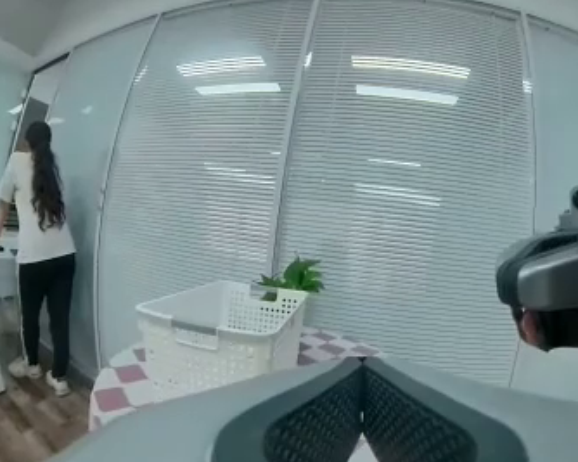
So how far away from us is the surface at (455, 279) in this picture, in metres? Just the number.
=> 0.880
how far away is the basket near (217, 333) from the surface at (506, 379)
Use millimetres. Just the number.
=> 1186
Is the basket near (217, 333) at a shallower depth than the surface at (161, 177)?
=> Yes.
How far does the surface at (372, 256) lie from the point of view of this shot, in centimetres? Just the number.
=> 99.4
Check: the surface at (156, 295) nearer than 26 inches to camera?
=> No.
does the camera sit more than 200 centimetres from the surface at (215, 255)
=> No.
